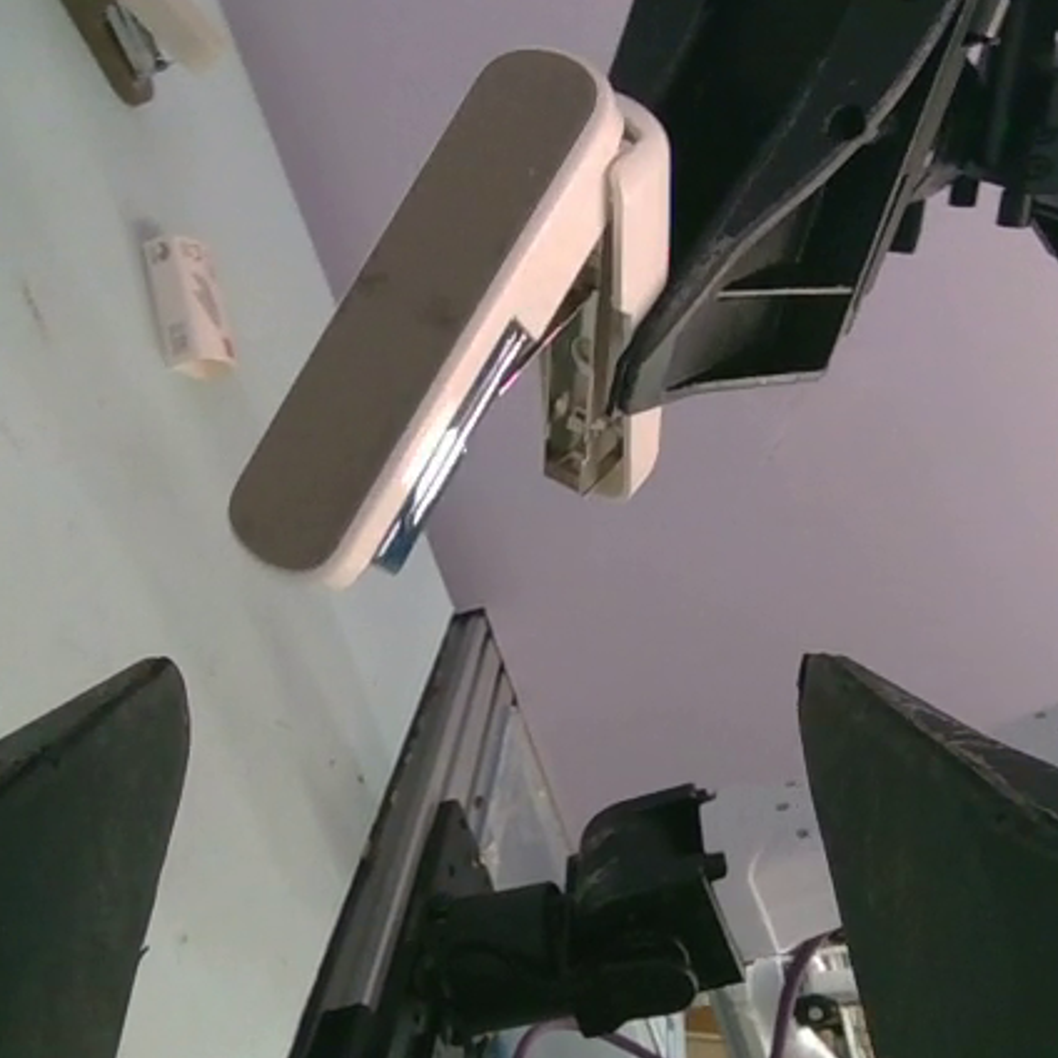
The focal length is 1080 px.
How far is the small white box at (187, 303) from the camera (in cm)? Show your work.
Actual size ~ 5.9 cm
Endpoints: (170, 235), (206, 378)
Apparent size = sqrt((206 - 170)**2 + (378 - 235)**2) = 147 px
Depth = focal length * actual size / apparent size = 1080 * 5.9 / 147 = 43.3 cm
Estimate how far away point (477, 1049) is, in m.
0.51
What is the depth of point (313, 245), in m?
0.65
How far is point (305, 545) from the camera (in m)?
0.17
